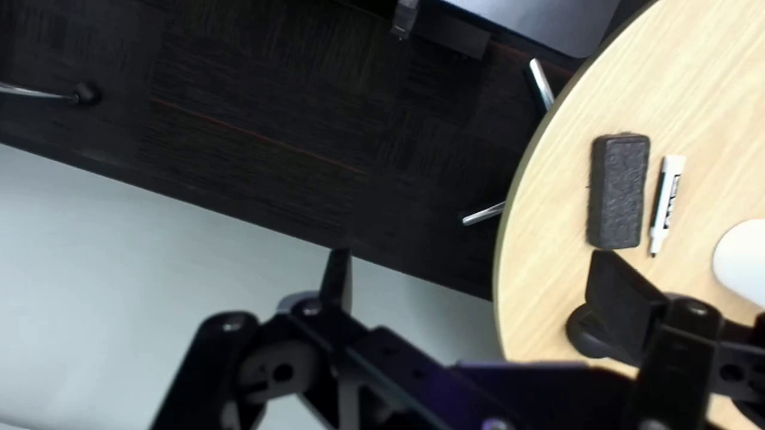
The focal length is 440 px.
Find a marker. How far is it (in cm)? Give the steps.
Pixel: (667, 202)
Edge pixels: (650, 253), (675, 155)
Span in the image = √((675 − 650)² + (253 − 155)²) = 101 px
Actual span ≈ 11.4 cm
Depth = focal length × actual span / span in the image = 440 × 11.4 / 101 = 49.7 cm
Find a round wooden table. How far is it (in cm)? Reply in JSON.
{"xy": [538, 269], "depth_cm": 52.1}
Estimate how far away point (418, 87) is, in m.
1.17
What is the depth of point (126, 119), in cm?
117.1
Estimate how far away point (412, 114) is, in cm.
118.5
